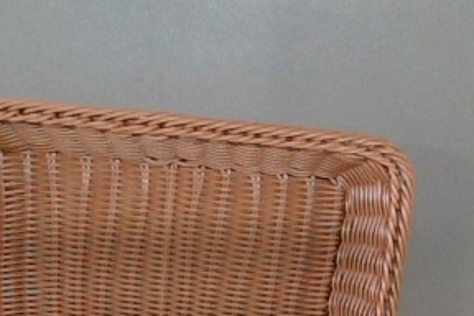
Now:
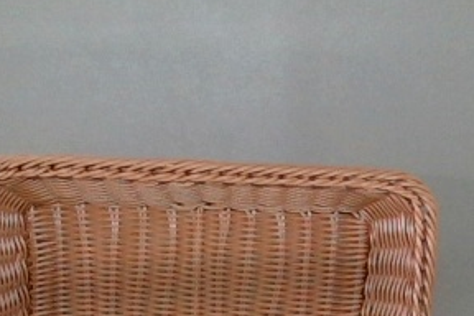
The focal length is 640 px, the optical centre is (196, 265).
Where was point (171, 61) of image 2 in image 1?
[153, 9]
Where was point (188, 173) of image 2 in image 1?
[161, 126]
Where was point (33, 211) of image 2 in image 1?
[2, 157]
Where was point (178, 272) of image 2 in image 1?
[148, 228]
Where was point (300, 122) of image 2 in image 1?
[282, 81]
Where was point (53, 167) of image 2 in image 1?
[22, 111]
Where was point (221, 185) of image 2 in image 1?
[195, 140]
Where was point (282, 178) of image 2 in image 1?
[258, 137]
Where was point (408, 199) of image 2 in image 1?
[386, 167]
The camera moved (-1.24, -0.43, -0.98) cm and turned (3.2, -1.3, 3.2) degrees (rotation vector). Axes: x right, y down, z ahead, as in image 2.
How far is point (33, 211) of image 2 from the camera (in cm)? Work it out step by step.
Match in image 1: (2, 157)
Lens distortion: small
Without the rotation = (2, 157) rotated by (-3.2, 1.3, -3.2) degrees = (14, 204)
Shift in x = 14 - 33 = -19 px
Pixels from centre = 14 - 196 = -182 px
Depth = (focal length * move right - pixels from centre * move ahead) / shift = (640 * (-1.24) - (-182) * (-0.98)) / (-19) = (-793.6 - 178.36) / (-19) = -971.96 / (-19) = 51.2 cm
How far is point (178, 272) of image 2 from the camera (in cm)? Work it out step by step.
Match in image 1: (148, 228)
Lens distortion: small
Without the rotation = (148, 228) rotated by (-3.2, 1.3, -3.2) degrees = (162, 266)
Shift in x = 162 - 178 = -16 px
Pixels from centre = 162 - 196 = -34 px
Depth = (focal length * move right - pixels from centre * move ahead) / shift = (640 * (-1.24) - (-34) * (-0.98)) / (-16) = (-793.6 - 33.32) / (-16) = -826.92 / (-16) = 51.7 cm
